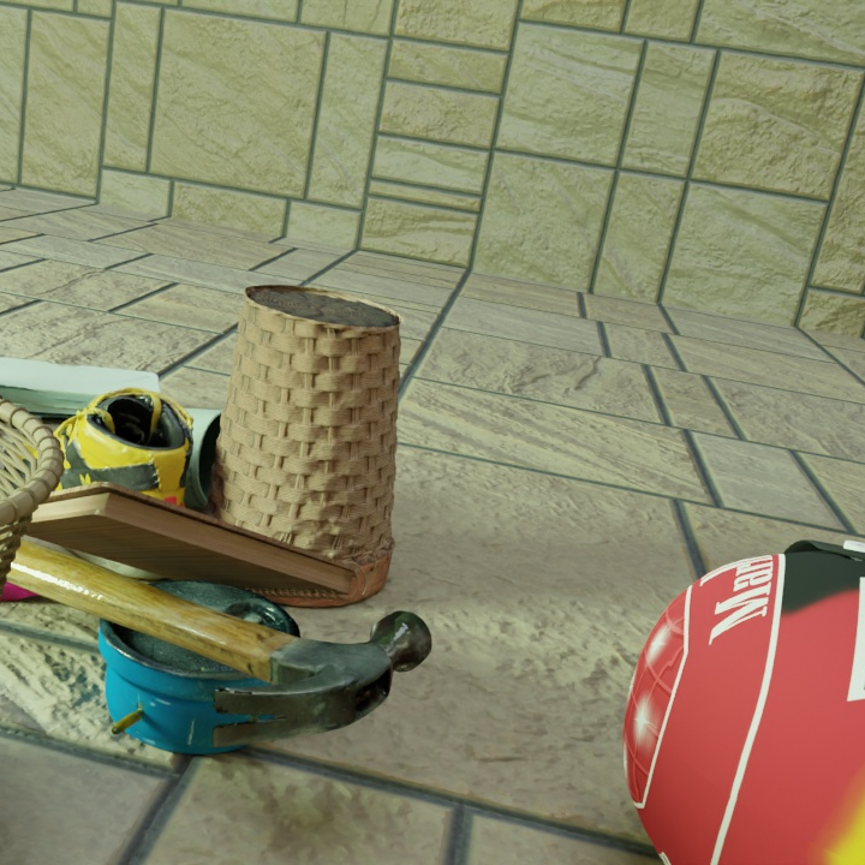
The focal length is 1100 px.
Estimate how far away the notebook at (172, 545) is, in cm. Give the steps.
Edges: (40, 503), (348, 591)
Physical span ≈ 20.0 cm
Span in pixels = √((348 - 40)² + (591 - 503)²) = 320 px
Distance = focal length × physical span / span in pixels = 1100 × 20.0 / 320 = 68.8 cm
